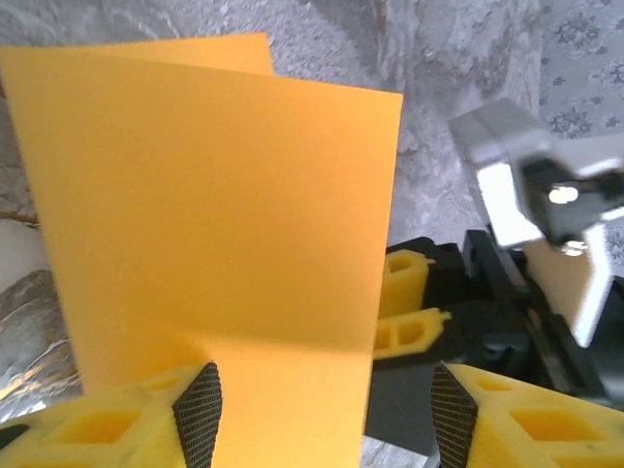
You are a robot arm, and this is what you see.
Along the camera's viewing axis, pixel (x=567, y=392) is 12.1 cm out.
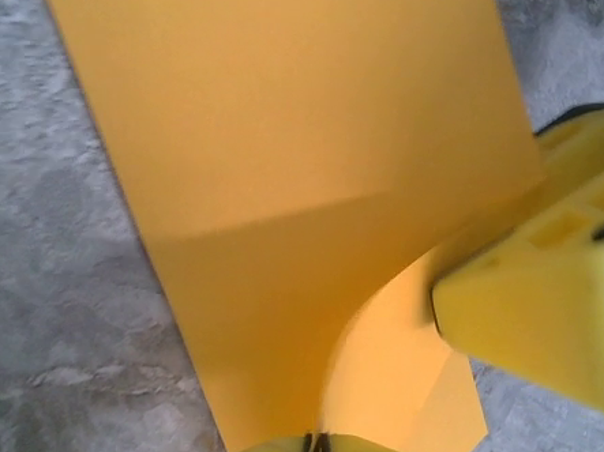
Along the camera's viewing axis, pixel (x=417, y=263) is 13.2 cm out.
